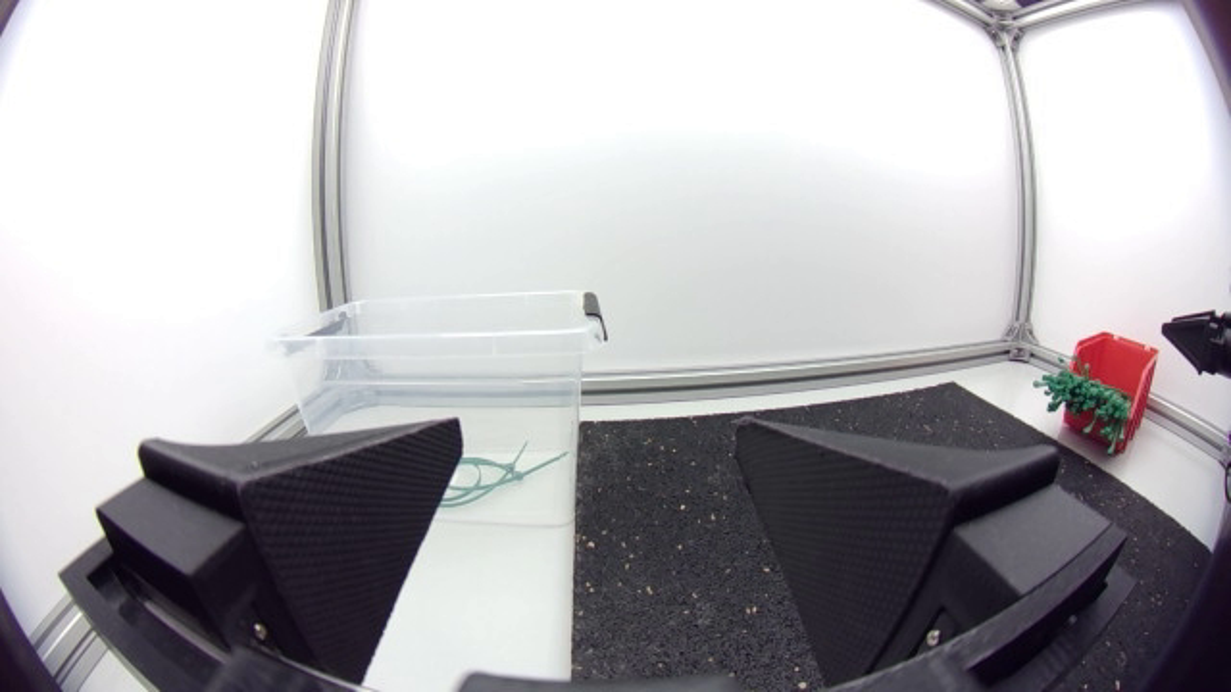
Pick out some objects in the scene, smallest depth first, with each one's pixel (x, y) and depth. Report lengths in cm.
1. black speckled mat: [678, 573], 26.2 cm
2. clear plastic bin: [508, 368], 30.1 cm
3. green cable tie: [464, 494], 37.4 cm

